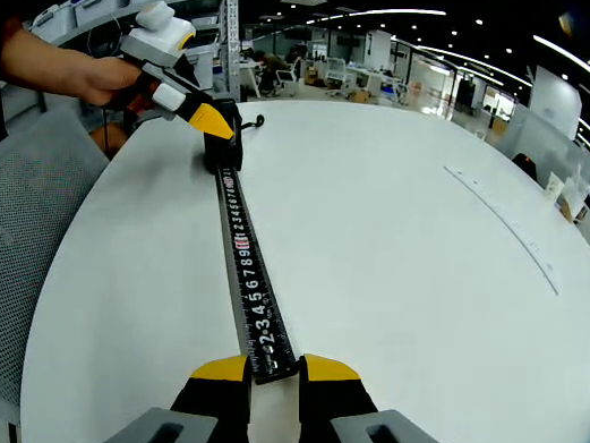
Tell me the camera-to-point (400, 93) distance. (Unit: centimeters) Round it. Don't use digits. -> Three hundred ninety-nine centimetres.
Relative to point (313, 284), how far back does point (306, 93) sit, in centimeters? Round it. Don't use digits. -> Three hundred sixty-three centimetres.
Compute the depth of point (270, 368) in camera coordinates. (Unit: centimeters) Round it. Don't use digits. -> Ten centimetres.
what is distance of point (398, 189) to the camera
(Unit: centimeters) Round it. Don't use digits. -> Twenty-seven centimetres.
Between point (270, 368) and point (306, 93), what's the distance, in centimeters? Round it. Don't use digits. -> Four hundred thirty-seven centimetres.
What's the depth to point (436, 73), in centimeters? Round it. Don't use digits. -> Three hundred eighty-seven centimetres.
